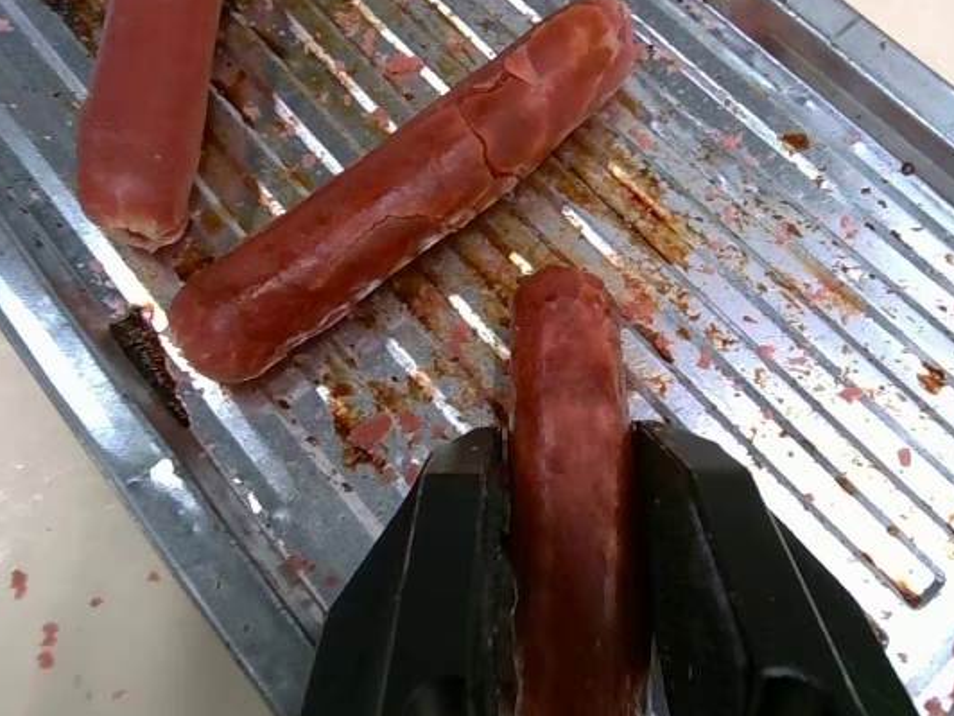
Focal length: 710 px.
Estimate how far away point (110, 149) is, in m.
0.11
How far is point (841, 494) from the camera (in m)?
0.12
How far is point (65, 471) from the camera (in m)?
0.11
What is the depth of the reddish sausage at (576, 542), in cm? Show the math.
Physical size ~ 1.4 cm
Edge pixels: (513, 542), (632, 542)
Size in pixels = 632 - 513 = 119 px
Distance from the camera = focal length * physical size / size in pixels = 710 * 1.4 / 119 = 8.4 cm
